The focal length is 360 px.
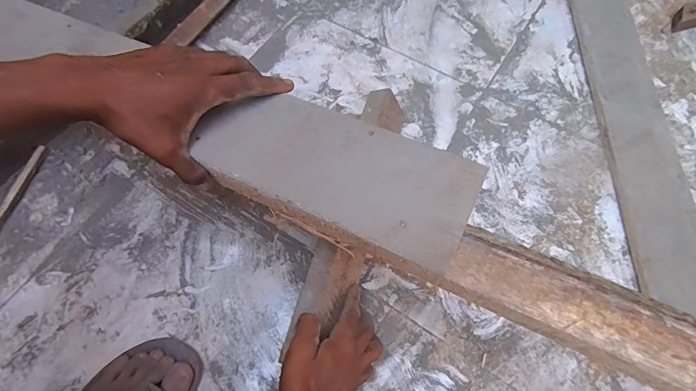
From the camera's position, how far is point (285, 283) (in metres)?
0.51

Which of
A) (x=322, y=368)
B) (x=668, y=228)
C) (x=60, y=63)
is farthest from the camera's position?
(x=668, y=228)

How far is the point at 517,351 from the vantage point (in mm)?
464

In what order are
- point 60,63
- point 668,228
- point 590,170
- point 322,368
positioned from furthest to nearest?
point 590,170 → point 668,228 → point 322,368 → point 60,63

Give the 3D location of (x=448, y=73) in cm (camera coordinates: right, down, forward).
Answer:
(17.9, -21.7, 64.4)

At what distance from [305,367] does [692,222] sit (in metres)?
0.56

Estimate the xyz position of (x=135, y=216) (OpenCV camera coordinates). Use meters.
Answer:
(-0.328, 0.033, 0.558)

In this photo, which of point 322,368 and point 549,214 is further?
point 549,214

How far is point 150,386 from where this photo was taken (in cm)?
42.4

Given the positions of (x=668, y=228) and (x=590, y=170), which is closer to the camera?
(x=668, y=228)

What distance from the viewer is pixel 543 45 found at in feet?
2.17

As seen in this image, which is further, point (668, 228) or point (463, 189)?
point (668, 228)

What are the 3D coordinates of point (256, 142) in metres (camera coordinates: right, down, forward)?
(-0.085, -0.049, 0.335)

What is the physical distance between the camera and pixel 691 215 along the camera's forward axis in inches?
19.86

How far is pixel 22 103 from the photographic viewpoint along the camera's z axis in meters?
0.26

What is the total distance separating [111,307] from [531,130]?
68.6 centimetres

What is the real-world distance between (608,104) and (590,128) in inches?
2.01

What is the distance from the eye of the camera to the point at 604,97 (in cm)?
59.8

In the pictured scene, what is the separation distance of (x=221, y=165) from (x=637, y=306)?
343 mm

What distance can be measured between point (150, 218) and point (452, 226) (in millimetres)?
472

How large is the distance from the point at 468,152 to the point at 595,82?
25.9 centimetres

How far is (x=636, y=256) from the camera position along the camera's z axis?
496 mm

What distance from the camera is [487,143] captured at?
23.17 inches
